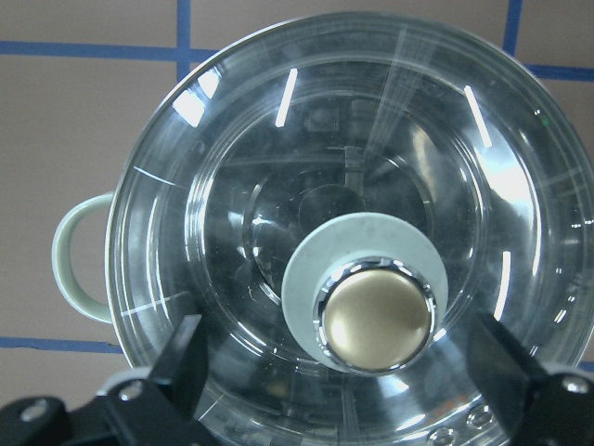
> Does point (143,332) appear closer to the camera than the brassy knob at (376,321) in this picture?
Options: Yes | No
No
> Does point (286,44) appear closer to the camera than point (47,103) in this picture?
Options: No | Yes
Yes
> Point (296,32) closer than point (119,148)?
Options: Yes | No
Yes
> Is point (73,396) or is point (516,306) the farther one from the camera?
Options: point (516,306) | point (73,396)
point (73,396)
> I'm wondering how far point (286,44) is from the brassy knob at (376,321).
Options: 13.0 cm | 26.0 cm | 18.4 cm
13.0 cm
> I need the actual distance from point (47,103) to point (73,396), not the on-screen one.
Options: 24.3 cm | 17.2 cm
24.3 cm
